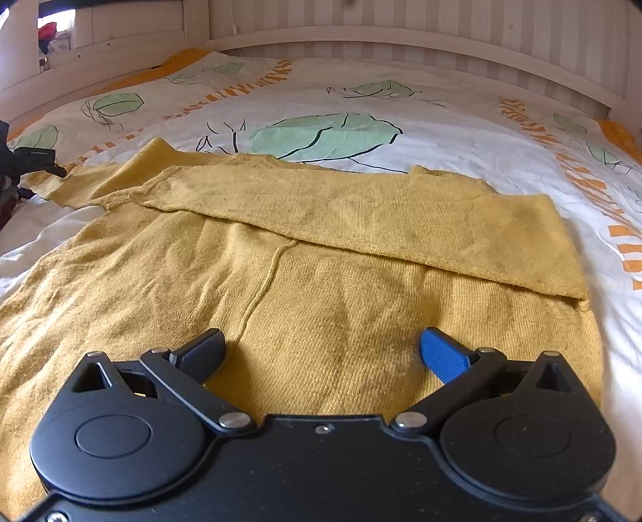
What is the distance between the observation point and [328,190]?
0.243m

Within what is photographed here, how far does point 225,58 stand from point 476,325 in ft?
4.475

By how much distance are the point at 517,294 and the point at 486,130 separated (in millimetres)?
435

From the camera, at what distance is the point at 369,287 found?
0.155 meters

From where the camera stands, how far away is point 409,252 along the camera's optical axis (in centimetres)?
17.5

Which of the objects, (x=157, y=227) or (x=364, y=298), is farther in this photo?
(x=157, y=227)

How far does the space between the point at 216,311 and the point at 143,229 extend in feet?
0.448

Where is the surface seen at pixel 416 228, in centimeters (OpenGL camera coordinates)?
(6.2, 2.5, -19.6)

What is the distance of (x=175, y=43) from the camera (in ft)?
3.041

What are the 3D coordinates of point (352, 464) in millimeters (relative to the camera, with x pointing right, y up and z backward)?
(5, -36, -46)

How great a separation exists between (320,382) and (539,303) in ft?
0.437

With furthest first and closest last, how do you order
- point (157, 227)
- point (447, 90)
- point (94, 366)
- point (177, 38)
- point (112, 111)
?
1. point (177, 38)
2. point (447, 90)
3. point (112, 111)
4. point (157, 227)
5. point (94, 366)

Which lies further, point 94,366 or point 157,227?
point 157,227

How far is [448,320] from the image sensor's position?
137 mm

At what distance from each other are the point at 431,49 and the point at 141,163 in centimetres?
108.8

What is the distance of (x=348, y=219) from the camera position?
207 mm

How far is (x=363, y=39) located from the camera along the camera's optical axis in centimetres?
90.2

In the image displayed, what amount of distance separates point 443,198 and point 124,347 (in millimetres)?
247

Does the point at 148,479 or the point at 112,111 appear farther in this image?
the point at 112,111

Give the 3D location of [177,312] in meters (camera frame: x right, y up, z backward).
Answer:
(-0.079, -0.025, -0.145)

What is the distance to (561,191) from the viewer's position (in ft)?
0.901

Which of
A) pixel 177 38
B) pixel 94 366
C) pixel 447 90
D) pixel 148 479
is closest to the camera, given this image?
pixel 148 479

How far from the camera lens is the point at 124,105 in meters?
0.590
